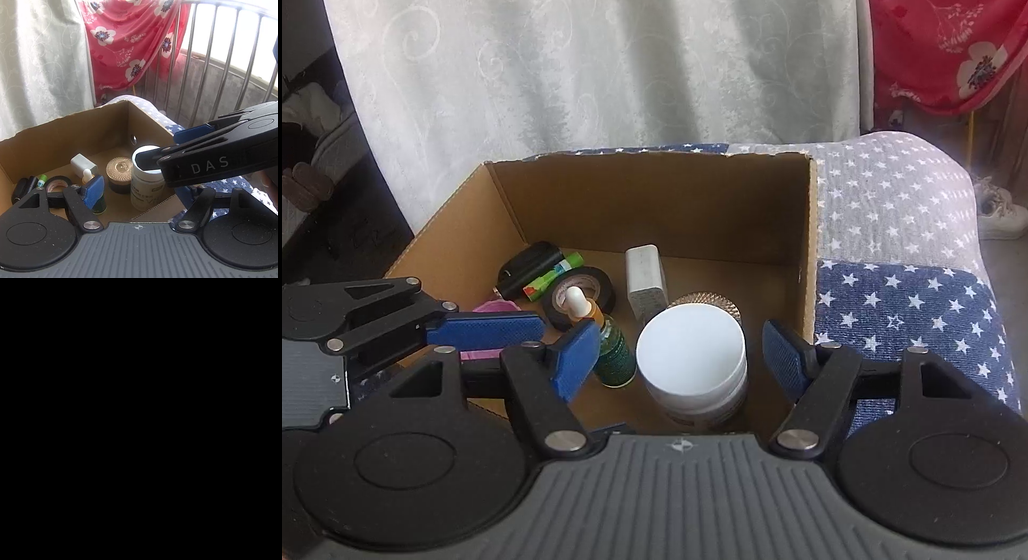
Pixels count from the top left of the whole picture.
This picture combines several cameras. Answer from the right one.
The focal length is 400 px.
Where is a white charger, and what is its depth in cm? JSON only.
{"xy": [646, 275], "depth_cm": 30.9}
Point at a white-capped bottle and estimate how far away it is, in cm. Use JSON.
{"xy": [692, 361], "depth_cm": 16.1}
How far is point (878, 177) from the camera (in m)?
0.417
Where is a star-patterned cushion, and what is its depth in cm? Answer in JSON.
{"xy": [899, 240], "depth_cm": 34.0}
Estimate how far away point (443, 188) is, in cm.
49.0
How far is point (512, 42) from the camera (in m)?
0.523
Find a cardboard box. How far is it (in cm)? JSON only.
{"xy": [655, 188], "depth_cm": 32.8}
